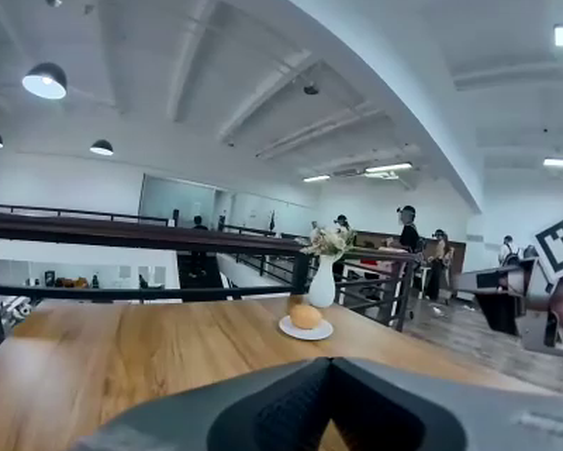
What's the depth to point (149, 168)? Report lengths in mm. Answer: 5293 millimeters
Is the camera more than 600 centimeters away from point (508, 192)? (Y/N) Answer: N
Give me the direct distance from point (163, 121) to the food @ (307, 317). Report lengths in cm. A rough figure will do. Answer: 645 centimeters
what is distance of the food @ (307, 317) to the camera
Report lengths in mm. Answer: 543 millimeters
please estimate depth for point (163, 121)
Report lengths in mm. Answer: 5262 millimeters
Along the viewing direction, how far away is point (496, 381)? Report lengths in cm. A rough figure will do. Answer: 25 centimeters
